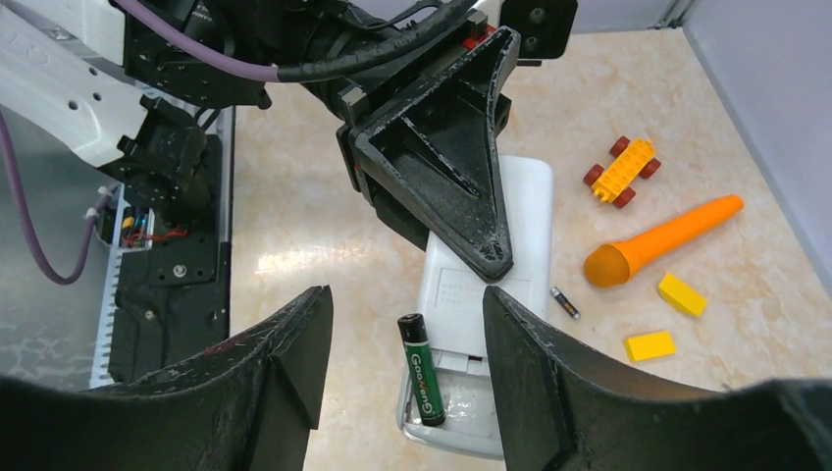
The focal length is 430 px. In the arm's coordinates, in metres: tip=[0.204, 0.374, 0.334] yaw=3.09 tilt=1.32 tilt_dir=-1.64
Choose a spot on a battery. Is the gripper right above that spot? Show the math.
Battery: at (411, 323)
Where the gripper would land: (400, 315)
Error right in the image ≈ 0.003 m
Error up in the image ≈ -0.004 m
Image right, in the arm's axes = (cos(yaw), sin(yaw)) = (cos(3.09), sin(3.09)) = (-0.999, 0.052)
Image up, in the arm's axes = (-sin(yaw), cos(yaw)) = (-0.052, -0.999)
Move = error right × image right + error up × image up = 0.003 × (-0.999, 0.052) + (-0.004) × (-0.052, -0.999) = (-0.003, 0.004) m
Goal = tip + move = (0.204, 0.374) + (-0.003, 0.004) = (0.201, 0.378) m
Length of the move = √((-0.003)² + 0.004²) = 0.005 m
Lined up (within 0.02 m)? 0.005 < 0.02, so yes
